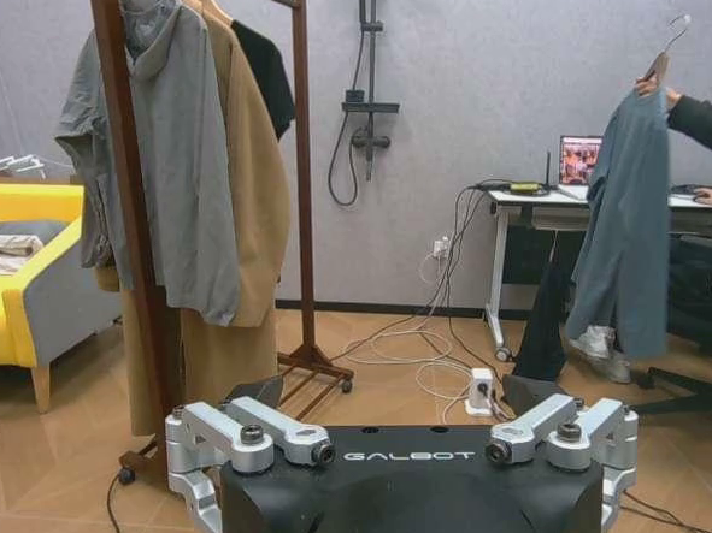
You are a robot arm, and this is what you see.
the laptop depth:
2.2m
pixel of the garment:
(623, 225)
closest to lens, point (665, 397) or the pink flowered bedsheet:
pink flowered bedsheet not found
